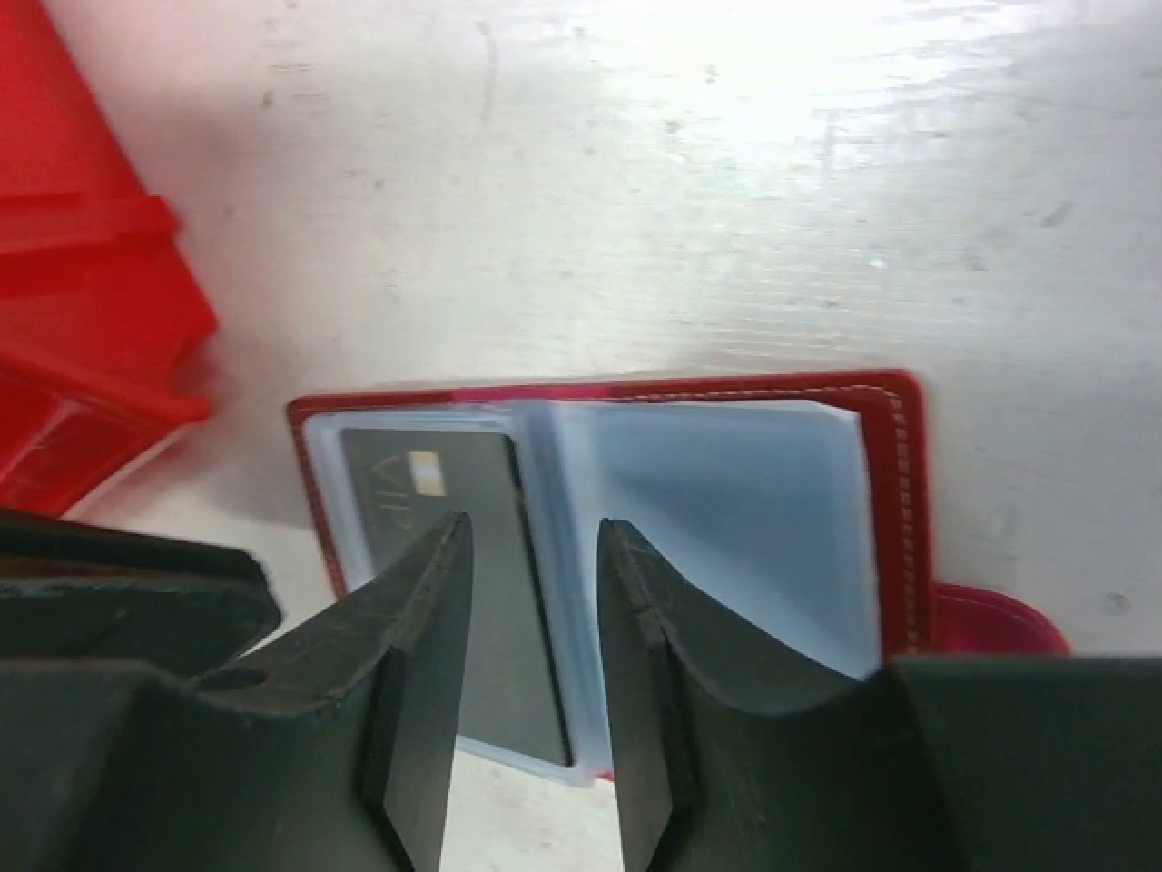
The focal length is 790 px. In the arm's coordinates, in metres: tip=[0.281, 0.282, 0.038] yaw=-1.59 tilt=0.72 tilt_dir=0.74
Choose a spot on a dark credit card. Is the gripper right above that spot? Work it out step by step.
Dark credit card: pixel (427, 473)
Where the gripper would land: (594, 482)
Gap right in the image ≈ -0.042 m
Gap up in the image ≈ -0.006 m
Image right, in the arm's axes = (cos(yaw), sin(yaw)) = (cos(-1.59), sin(-1.59)) = (-0.019, -1.000)
Image up, in the arm's axes = (-sin(yaw), cos(yaw)) = (1.000, -0.019)
Move = gap right × image right + gap up × image up = -0.042 × (-0.019, -1.000) + (-0.006) × (1.000, -0.019) = (-0.005, 0.042) m
Target = tip + move = (0.281, 0.282) + (-0.005, 0.042) = (0.276, 0.324) m
Distance to move = √((-0.005)² + 0.042²) = 0.042 m
Lined up (within 0.02 m)? 0.042 ≥ 0.02, so no
